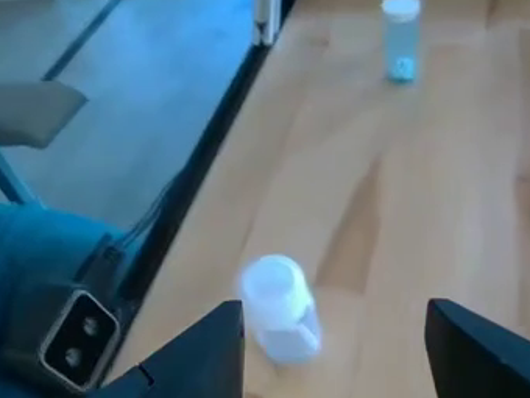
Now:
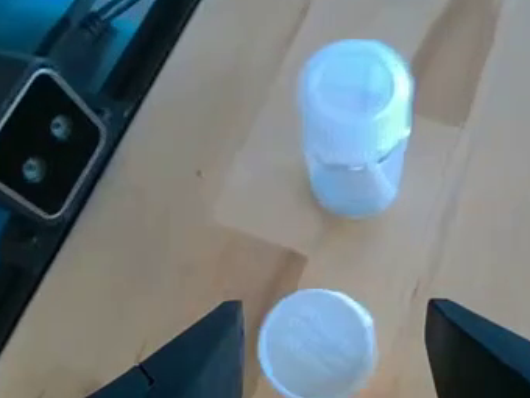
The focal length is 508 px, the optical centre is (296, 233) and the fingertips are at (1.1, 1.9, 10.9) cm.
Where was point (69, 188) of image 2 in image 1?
[94, 367]
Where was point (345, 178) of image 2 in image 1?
[279, 338]
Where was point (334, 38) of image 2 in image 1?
[264, 252]
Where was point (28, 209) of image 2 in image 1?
[70, 385]
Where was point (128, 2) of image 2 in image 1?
[134, 235]
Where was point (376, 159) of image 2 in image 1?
[295, 324]
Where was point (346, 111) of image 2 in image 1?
[270, 297]
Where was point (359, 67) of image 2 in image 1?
[272, 271]
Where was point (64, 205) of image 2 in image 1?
[90, 380]
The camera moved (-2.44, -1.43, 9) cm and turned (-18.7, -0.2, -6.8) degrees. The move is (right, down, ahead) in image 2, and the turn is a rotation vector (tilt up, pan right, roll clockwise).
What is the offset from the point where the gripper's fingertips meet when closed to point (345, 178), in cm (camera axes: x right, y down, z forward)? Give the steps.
In image 1: (279, 338)
Lens distortion: small
Corrected for the turn = (279, 338) rotated by (18.7, 0.2, 6.8) degrees = (279, 168)
Shift in x = 279 - 345 = -66 px
Pixels from centre = 279 - 296 = -17 px
Depth = (focal length * move right - pixels from centre * move ahead) / shift = (508 * (-2.44) - (-17) * 9) / (-66) = (-1239.52 - (-153)) / (-66) = -1086.52 / (-66) = 16.5 cm
Right of the camera = (x - centre x) * depth / focal length = (345 - 296) * 16.5 / 508 = 1.6 cm
Down from the camera = (y - centre y) * depth / focal length = (178 - 233) * 16.5 / 508 = -1.8 cm
From the fingertips = (right, down, depth) - fingertips = (1.6, -1.8, 16.5) - (1.1, 1.9, 10.9) = (0.5, -3.7, 5.6) cm
Between the fingers? no
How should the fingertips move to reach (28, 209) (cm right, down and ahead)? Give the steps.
In image 1: (70, 385)
Lens distortion: small
Corrected for the turn = (70, 385) rotated by (18.7, 0.2, 6.8) degrees = (73, 189)
Shift in x = 73 - 28 = 45 px
Pixels from centre = 73 - 296 = -223 px
Depth = (focal length * move right - pixels from centre * move ahead) / shift = (508 * (-2.44) - (-223) * 9) / 45 = (-1239.52 - (-2007)) / 45 = 767.48 / 45 = 17.1 cm
Right of the camera = (x - centre x) * depth / focal length = (28 - 296) * 17.1 / 508 = -9.0 cm
Down from the camera = (y - centre y) * depth / focal length = (209 - 233) * 17.1 / 508 = -0.8 cm
From the fingertips = (right, down, depth) - fingertips = (-9.0, -0.8, 17.1) - (1.1, 1.9, 10.9) = (-10.1, -2.7, 6.2) cm
Between the fingers? no
